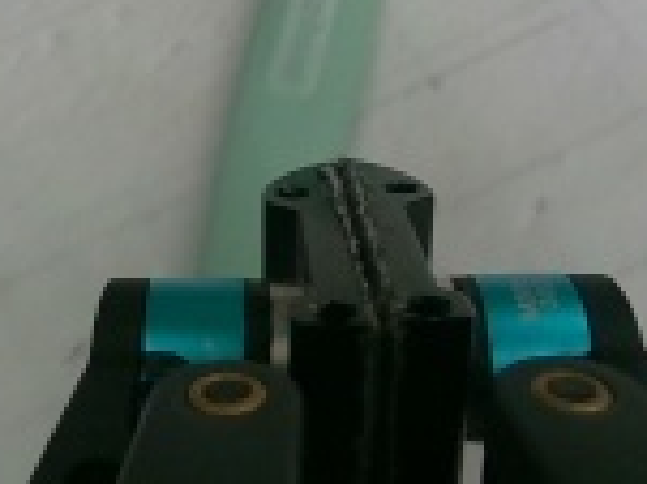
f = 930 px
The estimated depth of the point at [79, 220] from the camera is 13.2 centimetres.
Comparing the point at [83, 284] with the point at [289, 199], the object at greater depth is the point at [83, 284].
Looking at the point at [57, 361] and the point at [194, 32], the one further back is the point at [194, 32].
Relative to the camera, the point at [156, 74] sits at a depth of 14.2 centimetres.
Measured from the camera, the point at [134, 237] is 13.1 centimetres away.
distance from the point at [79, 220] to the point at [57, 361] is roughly 2.1 centimetres
